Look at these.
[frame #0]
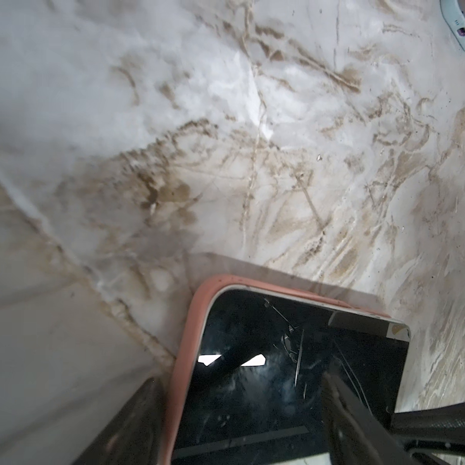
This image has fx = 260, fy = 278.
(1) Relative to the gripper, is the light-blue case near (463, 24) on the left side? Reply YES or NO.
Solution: NO
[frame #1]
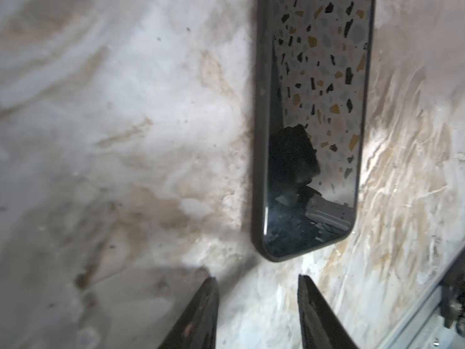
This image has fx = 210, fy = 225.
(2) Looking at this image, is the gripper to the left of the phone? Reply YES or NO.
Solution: YES
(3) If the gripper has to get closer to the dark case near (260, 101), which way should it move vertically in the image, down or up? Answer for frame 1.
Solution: Up
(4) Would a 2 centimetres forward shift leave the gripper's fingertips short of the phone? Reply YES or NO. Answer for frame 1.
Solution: YES
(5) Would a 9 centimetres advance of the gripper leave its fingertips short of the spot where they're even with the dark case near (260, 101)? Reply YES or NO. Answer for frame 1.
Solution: NO
